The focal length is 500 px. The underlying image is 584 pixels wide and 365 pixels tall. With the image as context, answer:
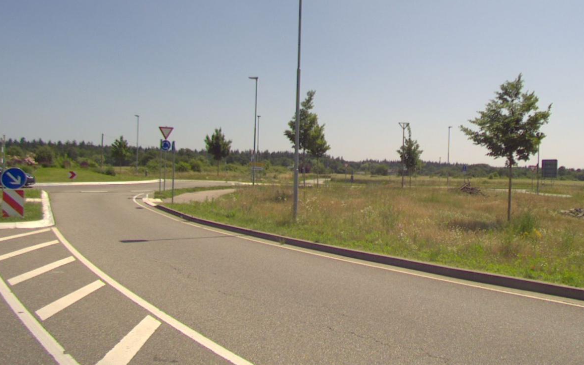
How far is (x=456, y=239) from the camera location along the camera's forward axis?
1112 cm

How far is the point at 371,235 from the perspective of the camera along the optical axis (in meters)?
11.8

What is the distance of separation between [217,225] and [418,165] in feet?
95.3

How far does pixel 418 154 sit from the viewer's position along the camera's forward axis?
136 feet

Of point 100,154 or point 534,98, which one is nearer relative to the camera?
point 534,98

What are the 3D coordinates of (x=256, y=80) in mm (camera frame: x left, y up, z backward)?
(2489, 7216, -36450)

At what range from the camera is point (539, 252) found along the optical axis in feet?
29.6

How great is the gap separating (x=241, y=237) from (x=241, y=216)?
3577 millimetres

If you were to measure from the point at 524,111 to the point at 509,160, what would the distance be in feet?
5.09

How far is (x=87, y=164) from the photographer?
48127 millimetres

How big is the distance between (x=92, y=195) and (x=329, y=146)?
1660 cm

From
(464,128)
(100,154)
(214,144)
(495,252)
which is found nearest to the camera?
(495,252)

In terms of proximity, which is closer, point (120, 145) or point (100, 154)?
point (120, 145)

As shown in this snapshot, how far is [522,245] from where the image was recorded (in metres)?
9.53

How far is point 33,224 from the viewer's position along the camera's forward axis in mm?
14702

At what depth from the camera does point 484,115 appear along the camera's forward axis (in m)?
14.2

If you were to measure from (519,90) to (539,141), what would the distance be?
209 centimetres

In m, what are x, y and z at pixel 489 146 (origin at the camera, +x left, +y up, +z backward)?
(-6.08, 1.06, -14.61)

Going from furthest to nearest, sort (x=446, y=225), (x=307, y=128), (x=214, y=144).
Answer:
(x=214, y=144), (x=307, y=128), (x=446, y=225)

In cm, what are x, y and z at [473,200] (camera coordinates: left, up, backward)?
(-953, -94, -2519)

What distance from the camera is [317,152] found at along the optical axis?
37.6m

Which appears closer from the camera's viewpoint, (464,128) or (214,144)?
(464,128)

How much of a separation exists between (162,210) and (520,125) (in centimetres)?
1482
